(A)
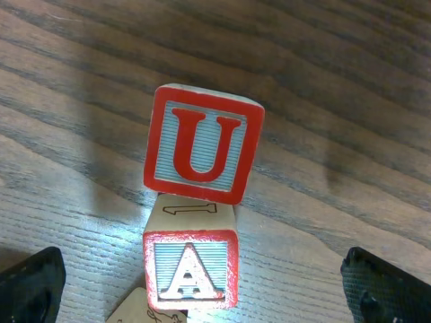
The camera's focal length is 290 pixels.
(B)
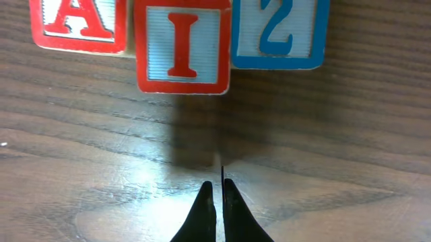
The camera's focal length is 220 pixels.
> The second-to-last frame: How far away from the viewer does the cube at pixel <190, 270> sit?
Roughly 0.092 m
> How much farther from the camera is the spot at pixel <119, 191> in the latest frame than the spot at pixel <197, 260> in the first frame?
0.022 m
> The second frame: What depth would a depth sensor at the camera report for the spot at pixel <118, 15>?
Roughly 0.067 m
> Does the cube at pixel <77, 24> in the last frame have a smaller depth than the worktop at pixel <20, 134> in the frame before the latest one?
Yes
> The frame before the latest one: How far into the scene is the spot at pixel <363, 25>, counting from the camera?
Roughly 0.103 m
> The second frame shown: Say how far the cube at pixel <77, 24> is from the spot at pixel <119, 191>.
Roughly 0.082 m
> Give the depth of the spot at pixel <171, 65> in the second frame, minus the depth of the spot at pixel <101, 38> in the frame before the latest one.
-0.030 m
